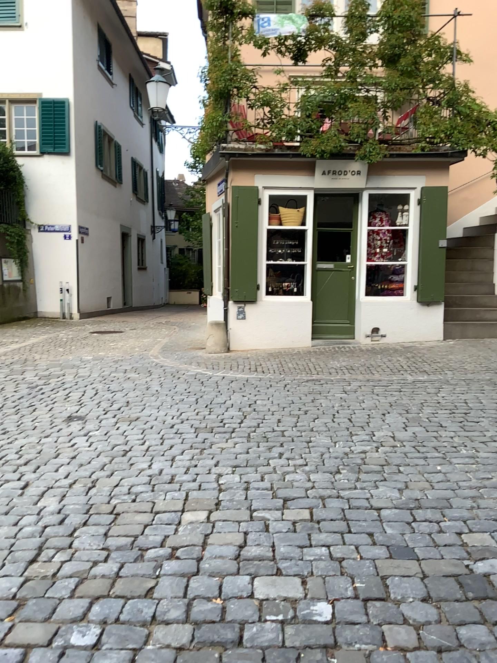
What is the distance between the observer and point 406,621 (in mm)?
2062

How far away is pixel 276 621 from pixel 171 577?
54 centimetres

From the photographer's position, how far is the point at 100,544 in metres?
2.67

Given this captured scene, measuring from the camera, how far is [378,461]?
144 inches

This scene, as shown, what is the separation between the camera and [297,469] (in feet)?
11.7

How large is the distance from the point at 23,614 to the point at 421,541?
1.78m

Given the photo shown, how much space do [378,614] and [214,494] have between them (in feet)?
4.23

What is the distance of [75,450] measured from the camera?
3.99 metres

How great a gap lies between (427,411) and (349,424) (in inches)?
31.1

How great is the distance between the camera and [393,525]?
110 inches

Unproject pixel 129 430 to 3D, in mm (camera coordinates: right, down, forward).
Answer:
(-972, 812, 4449)

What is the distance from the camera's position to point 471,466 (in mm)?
3529

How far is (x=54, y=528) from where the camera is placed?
2.84 meters

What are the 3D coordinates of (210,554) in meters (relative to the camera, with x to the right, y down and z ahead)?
(-0.18, 1.04, 2.55)

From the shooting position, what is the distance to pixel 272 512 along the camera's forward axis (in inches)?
116

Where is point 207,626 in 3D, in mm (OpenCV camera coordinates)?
(-159, 1109, 2053)
